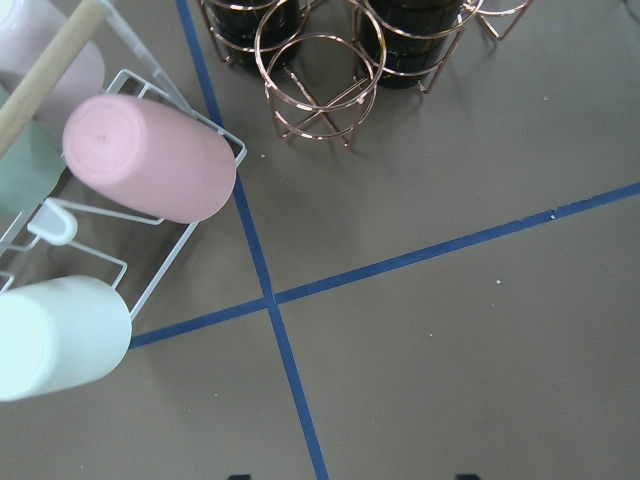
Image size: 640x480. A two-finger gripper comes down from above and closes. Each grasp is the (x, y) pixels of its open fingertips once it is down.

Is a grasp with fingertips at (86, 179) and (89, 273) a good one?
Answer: No

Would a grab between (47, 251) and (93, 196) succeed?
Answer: Yes

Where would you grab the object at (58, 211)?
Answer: [[75, 265], [79, 188]]

